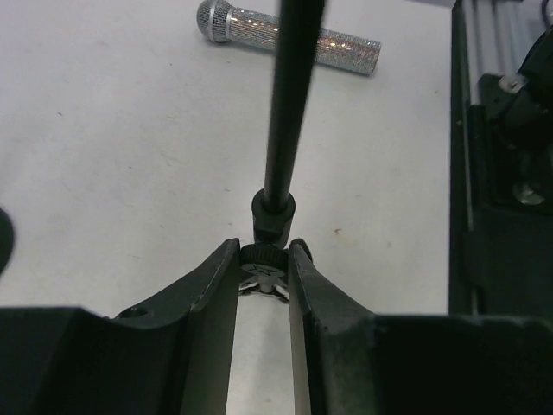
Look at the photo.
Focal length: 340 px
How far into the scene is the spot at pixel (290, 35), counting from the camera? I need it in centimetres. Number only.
6.9

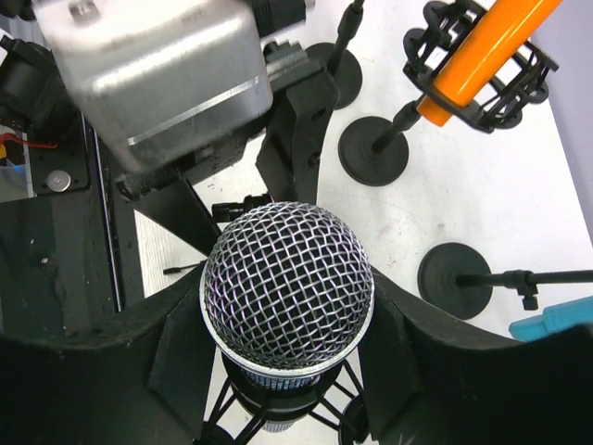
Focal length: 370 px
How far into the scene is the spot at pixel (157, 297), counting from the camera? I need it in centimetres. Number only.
10.0

